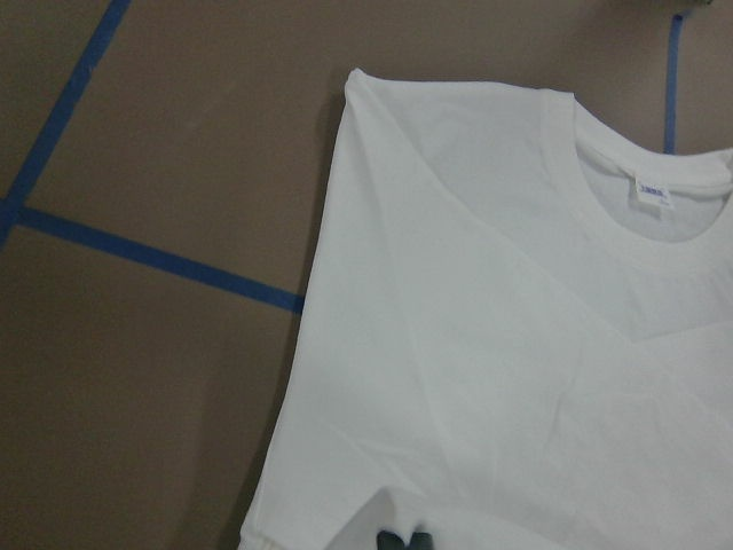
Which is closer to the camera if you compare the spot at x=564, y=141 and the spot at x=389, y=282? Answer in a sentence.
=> The spot at x=389, y=282 is closer.
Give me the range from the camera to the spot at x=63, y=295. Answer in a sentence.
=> It's 26.9 cm away.
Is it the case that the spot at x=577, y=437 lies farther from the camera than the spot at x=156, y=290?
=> Yes
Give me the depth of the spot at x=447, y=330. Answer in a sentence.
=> It's about 31.9 cm away.
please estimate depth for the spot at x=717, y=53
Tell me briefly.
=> Roughly 46.8 cm from the viewpoint.
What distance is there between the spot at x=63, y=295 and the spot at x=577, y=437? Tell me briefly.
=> 30.0 cm or so.
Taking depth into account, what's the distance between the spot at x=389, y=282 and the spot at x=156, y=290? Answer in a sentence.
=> It comes to 13.0 cm.
